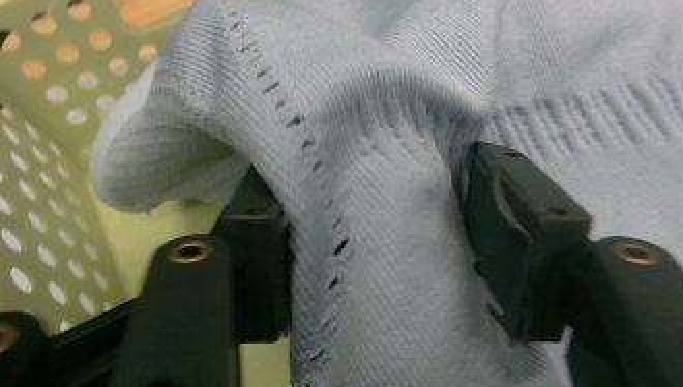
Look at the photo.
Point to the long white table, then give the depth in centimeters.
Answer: I can't spot any long white table.
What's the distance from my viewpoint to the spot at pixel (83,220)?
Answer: 20.5 centimeters
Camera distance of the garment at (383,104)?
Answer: 9.0 centimeters
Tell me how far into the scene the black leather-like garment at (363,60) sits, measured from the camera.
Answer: I can't tell, because I don't see any black leather-like garment.
